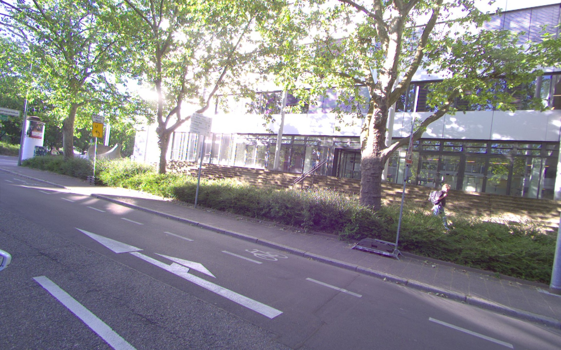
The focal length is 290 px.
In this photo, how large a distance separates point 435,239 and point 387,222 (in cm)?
140

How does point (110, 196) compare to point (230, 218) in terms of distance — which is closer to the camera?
point (230, 218)

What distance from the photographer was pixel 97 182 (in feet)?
49.7

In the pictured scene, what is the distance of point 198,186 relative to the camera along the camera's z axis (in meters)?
11.3

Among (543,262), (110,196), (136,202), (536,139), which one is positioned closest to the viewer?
(543,262)

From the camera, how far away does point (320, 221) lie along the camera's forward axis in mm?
8990

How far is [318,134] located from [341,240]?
52.1 ft

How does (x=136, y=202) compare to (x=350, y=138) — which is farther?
(x=350, y=138)

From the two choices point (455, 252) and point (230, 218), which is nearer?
point (455, 252)

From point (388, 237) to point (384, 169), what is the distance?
2.09 m

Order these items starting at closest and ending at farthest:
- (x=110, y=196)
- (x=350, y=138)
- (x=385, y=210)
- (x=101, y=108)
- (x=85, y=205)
(x=385, y=210), (x=85, y=205), (x=110, y=196), (x=350, y=138), (x=101, y=108)

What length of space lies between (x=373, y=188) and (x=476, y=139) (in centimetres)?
1306

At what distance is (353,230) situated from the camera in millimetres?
8173

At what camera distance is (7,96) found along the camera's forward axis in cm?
3742

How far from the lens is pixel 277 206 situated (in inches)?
370

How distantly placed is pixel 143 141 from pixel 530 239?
37525 mm

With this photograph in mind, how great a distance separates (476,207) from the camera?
12.9 meters

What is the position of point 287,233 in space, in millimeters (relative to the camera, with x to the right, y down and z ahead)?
(175, 1460, 8650)

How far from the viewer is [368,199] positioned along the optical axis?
8.64 m

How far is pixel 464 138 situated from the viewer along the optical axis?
17.9 metres

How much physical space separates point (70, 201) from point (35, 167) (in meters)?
14.8

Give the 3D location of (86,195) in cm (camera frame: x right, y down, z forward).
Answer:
(-815, 52, 1203)

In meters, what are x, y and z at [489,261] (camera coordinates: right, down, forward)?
(4.75, 1.74, 6.61)
